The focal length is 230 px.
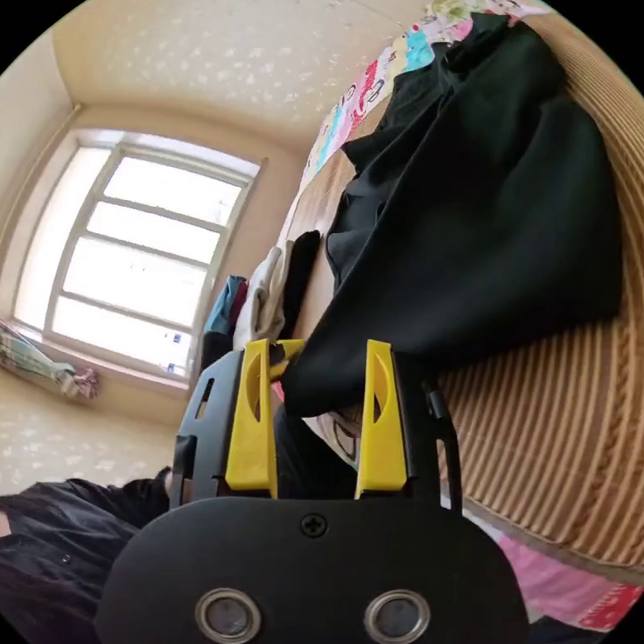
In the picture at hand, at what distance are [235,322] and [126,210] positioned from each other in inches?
74.62

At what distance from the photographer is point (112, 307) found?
4.824ft

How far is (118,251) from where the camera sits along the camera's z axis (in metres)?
1.49

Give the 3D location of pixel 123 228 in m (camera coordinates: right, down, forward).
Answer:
(-1.721, -0.882, 1.498)

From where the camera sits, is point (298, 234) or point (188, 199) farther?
point (188, 199)

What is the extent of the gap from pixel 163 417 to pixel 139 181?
2152 millimetres

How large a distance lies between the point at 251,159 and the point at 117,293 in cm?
160.8

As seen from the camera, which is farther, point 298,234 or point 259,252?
point 259,252

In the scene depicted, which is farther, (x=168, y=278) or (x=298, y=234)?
(x=168, y=278)

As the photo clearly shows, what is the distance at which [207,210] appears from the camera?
5.887 feet

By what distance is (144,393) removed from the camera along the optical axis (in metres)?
1.48

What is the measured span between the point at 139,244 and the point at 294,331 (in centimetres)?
190.3

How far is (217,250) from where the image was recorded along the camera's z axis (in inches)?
71.42

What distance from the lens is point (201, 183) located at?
174.8 centimetres

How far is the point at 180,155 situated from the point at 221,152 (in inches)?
16.90

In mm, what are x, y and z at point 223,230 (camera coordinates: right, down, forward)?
(-842, -816, 1838)

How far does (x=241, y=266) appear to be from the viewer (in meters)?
1.74

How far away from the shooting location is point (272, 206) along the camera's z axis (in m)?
1.76

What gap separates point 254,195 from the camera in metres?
1.71

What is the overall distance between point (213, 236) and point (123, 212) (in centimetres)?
92.3

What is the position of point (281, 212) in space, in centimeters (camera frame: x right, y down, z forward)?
(-32.2, -91.0, 178.9)
